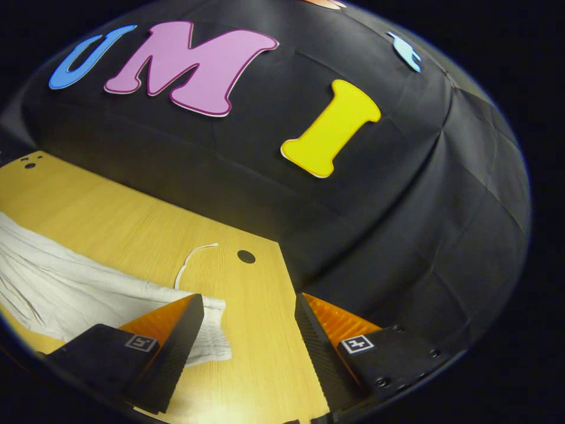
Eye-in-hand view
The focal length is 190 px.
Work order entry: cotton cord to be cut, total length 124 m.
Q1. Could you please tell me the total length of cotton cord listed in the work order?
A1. 124 m

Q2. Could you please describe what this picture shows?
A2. A wide-angle view shows a two-fingered gripper over a light wooden table with a white cloth item on it, in front of a black covering decorated with colorful letters.

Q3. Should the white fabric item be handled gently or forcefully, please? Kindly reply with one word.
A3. Gently

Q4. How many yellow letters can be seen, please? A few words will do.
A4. One yellow letter

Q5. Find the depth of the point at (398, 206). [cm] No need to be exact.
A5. The camera sees the point at (398, 206) at a depth of 57 cm.

